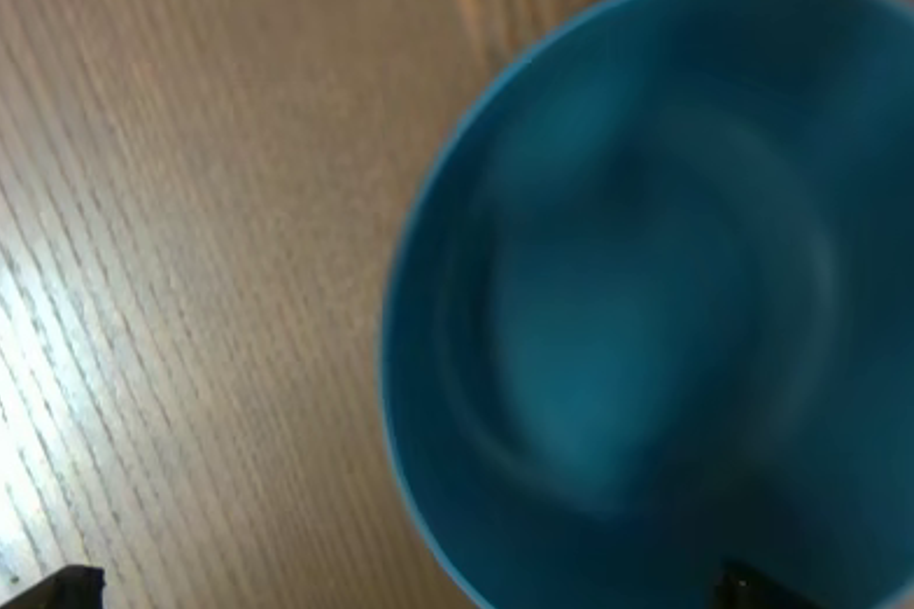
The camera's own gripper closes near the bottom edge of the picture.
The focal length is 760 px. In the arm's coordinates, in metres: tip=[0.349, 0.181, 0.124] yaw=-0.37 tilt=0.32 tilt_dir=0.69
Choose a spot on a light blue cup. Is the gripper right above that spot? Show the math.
Light blue cup: at (716, 313)
Where the gripper would land: (310, 368)
Error right in the image ≈ 0.129 m
Error up in the image ≈ 0.017 m
Image right, in the arm's axes = (cos(yaw), sin(yaw)) = (cos(-0.37), sin(-0.37)) = (0.932, -0.362)
Image up, in the arm's axes = (-sin(yaw), cos(yaw)) = (0.362, 0.932)
Move = error right × image right + error up × image up = 0.129 × (0.932, -0.362) + 0.017 × (0.362, 0.932) = (0.126, -0.031) m
Target = tip + move = (0.349, 0.181) + (0.126, -0.031) = (0.475, 0.150) m
Length of the move = √(0.126² + (-0.031)²) = 0.130 m
Lined up (within 0.02 m)? 0.130 ≥ 0.02, so no
